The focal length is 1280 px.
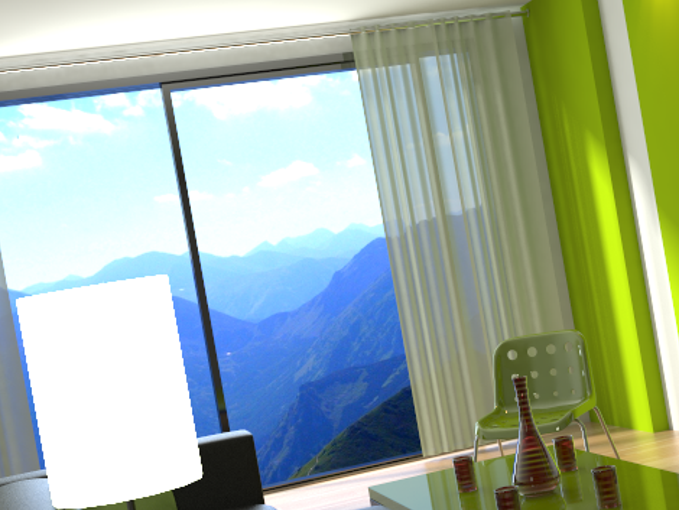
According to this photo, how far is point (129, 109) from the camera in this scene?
1362 centimetres

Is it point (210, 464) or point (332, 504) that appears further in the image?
point (332, 504)

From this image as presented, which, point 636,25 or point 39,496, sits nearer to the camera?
point 39,496

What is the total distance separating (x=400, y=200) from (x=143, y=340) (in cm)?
529

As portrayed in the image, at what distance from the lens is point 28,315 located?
7.97 ft

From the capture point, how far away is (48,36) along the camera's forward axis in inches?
268

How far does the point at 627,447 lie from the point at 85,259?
7.87m

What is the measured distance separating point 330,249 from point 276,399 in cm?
169

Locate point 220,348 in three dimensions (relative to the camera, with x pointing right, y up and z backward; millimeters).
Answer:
(-1240, -991, -13674)

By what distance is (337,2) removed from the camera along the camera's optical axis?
7.00 meters

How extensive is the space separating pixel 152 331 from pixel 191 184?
1137 centimetres

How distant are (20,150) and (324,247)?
320cm

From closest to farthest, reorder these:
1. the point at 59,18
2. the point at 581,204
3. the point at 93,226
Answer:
the point at 59,18 < the point at 581,204 < the point at 93,226

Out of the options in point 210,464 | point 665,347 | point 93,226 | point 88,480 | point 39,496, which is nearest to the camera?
point 88,480

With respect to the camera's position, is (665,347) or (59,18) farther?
(665,347)

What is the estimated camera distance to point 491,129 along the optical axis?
7748 mm

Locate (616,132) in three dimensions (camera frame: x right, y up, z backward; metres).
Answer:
(1.55, 0.69, -7.10)

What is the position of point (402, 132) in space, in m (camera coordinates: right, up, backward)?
(0.38, 0.73, -7.66)

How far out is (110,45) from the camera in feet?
23.8

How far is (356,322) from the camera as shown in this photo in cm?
1375

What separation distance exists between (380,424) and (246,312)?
1856 mm

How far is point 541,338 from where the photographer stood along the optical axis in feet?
19.2

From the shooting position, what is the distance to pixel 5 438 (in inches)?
278
